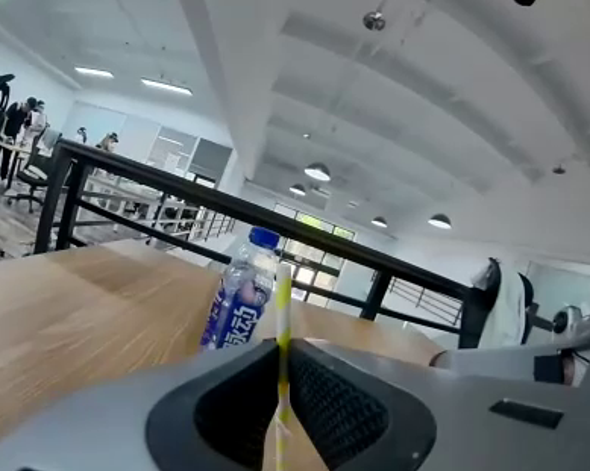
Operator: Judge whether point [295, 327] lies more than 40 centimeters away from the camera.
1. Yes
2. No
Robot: 1.
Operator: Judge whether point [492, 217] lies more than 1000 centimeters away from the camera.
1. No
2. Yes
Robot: 1.
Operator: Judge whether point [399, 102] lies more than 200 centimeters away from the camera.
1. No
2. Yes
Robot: 2.
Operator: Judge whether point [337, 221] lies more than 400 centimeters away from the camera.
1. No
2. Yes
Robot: 2.
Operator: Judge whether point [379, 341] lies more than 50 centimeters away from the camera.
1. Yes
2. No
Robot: 1.
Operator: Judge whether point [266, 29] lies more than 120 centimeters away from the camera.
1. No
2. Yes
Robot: 2.
